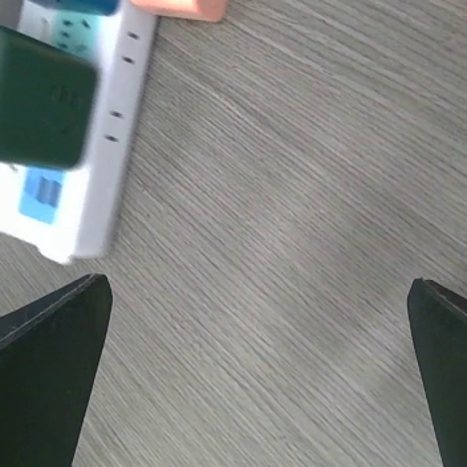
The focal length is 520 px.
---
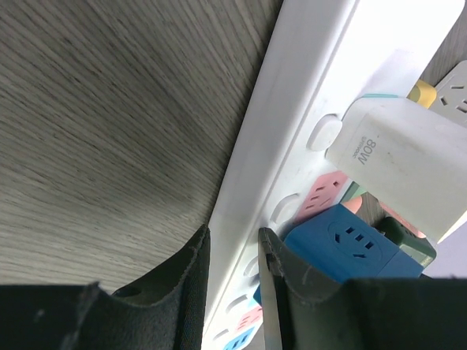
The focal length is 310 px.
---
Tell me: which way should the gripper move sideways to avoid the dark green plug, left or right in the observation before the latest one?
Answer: right
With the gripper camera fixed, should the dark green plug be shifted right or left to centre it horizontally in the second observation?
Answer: left
